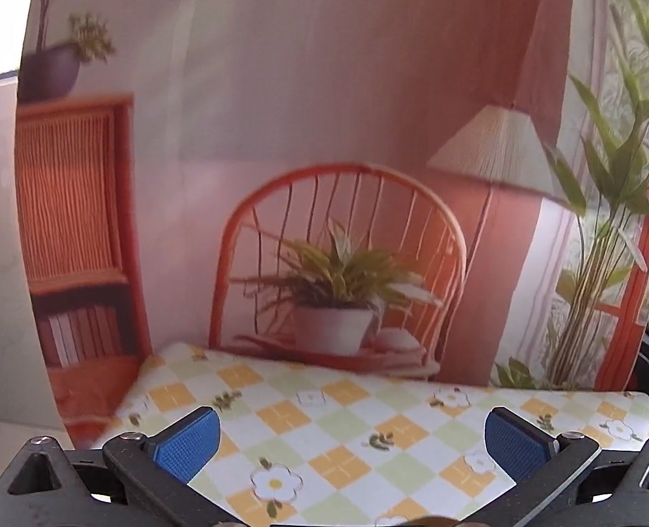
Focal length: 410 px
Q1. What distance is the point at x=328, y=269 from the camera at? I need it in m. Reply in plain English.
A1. I'd estimate 0.670 meters.

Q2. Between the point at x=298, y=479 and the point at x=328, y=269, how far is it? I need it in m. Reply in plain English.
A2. I get 0.341 meters.

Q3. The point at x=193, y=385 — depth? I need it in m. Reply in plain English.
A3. Somewhere near 0.569 meters.

